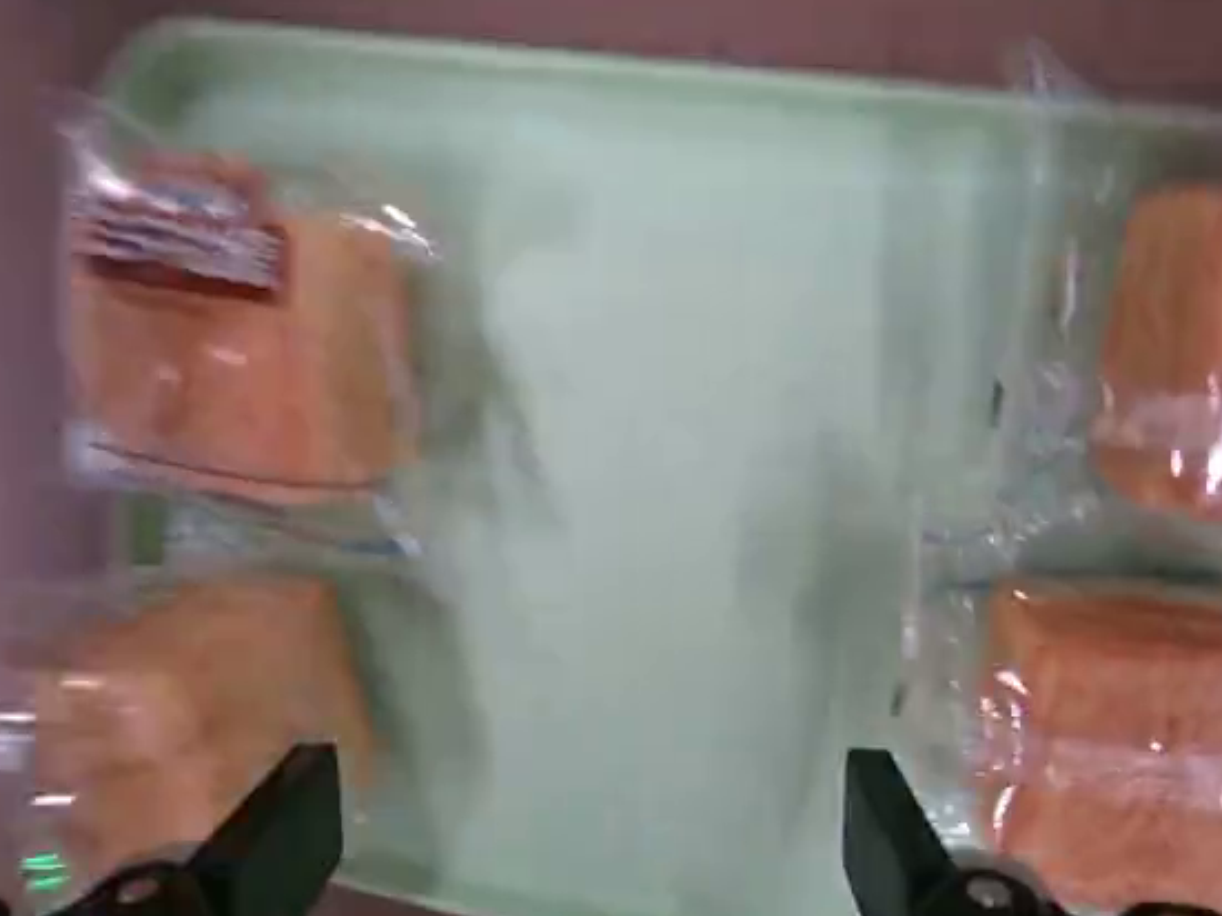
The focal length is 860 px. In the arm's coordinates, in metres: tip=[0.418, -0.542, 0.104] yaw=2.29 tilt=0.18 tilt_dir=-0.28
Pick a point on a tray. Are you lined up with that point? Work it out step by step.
Tray: pixel (662, 493)
Spot straight below the gripper: (674, 574)
Offset right in the picture ≈ -0.004 m
Offset up in the picture ≈ 0.025 m
Picture right, in the arm's axes = (cos(yaw), sin(yaw)) = (cos(2.29), sin(2.29)) = (-0.659, 0.752)
Picture up, in the arm's axes = (-sin(yaw), cos(yaw)) = (-0.752, -0.659)
Move = offset right × picture right + offset up × picture up = -0.004 × (-0.659, 0.752) + 0.025 × (-0.752, -0.659) = (-0.016, -0.019) m
Target = tip + move = (0.418, -0.542) + (-0.016, -0.019) = (0.402, -0.561) m
Length of the move = √((-0.016)² + (-0.019)²) = 0.025 m
Lined up (within 0.02 m)? 0.025 ≥ 0.02, so no
